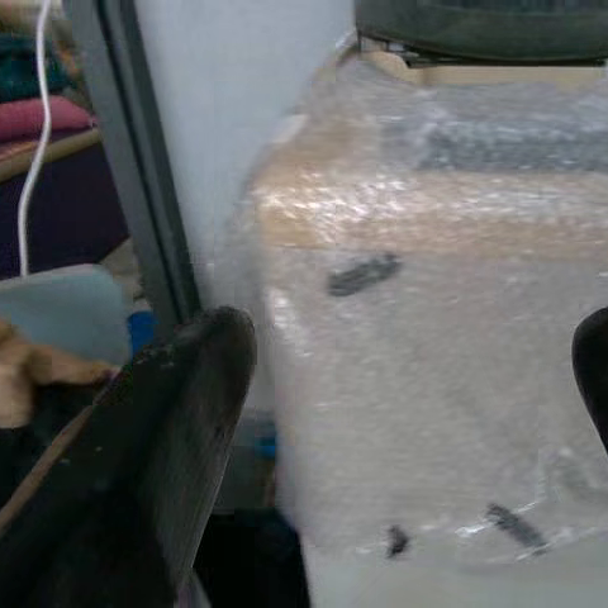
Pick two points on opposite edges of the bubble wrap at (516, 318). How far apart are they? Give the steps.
True size ≈ 39.5 cm
Endpoints: (516, 84), (516, 559)
Apparent size = 559 − 84 = 475 px
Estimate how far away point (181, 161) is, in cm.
87.1
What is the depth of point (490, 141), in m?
0.348
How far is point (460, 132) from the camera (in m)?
0.353
